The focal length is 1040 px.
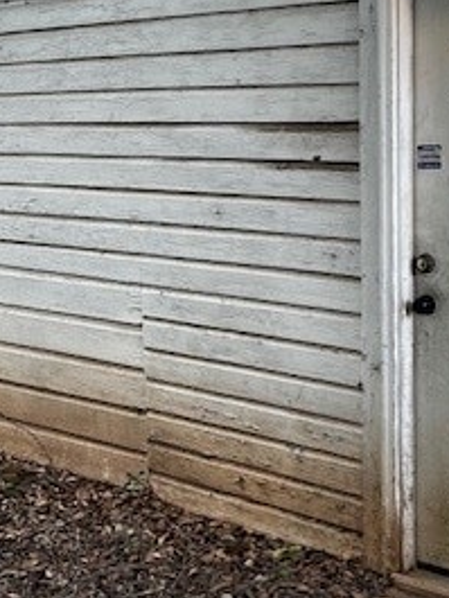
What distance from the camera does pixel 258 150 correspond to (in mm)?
3976

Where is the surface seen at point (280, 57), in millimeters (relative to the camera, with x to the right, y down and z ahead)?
(210, -890, 3832)

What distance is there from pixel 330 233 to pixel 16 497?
2072 millimetres

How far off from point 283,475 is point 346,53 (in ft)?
5.31

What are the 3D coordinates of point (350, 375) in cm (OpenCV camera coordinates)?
(46, 28, 375)

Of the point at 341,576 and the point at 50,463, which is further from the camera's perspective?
the point at 50,463

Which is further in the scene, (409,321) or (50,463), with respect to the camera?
(50,463)

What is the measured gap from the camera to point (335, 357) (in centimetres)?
380

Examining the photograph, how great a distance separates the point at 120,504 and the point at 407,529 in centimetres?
146

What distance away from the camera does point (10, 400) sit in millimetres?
5398

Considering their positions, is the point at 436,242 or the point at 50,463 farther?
the point at 50,463

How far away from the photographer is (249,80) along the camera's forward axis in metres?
3.96

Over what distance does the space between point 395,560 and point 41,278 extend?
2310 millimetres

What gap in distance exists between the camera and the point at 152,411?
182 inches

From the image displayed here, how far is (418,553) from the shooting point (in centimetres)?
368

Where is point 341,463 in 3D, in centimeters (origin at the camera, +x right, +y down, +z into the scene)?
(43, 61, 382)

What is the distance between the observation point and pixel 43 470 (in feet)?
16.9

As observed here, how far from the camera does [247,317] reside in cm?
413

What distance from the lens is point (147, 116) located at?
14.5 ft

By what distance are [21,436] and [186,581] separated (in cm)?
176

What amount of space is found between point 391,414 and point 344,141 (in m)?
0.97
